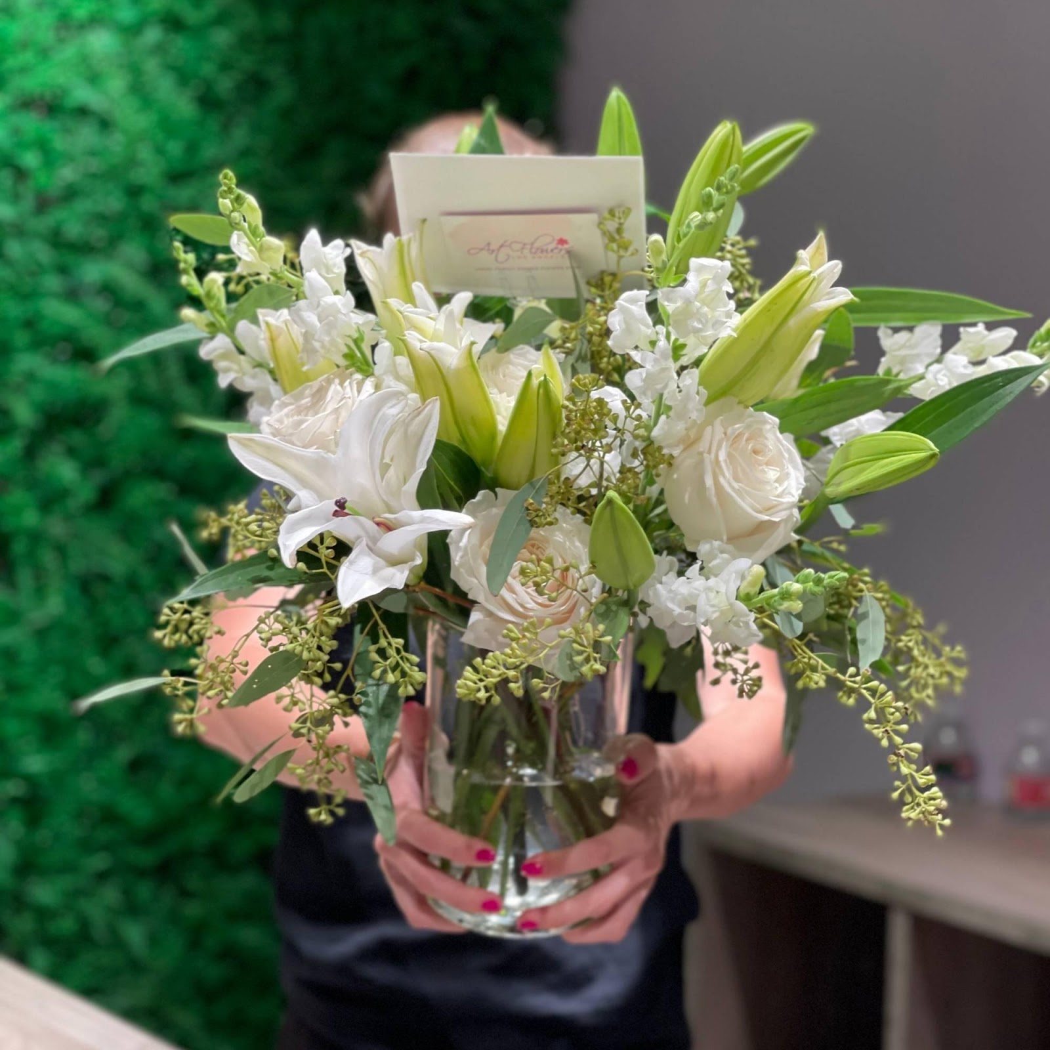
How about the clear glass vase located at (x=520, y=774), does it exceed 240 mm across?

no

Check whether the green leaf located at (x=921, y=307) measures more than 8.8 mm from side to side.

yes

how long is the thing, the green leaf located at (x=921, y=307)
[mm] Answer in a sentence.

It's 118 mm long.

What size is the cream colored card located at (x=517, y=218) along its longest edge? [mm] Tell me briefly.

154 mm or so.

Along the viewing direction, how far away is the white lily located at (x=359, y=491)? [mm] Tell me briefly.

Maybe 1044 mm.

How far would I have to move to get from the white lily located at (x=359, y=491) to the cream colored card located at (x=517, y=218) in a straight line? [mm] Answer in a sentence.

That's roughly 220 mm.

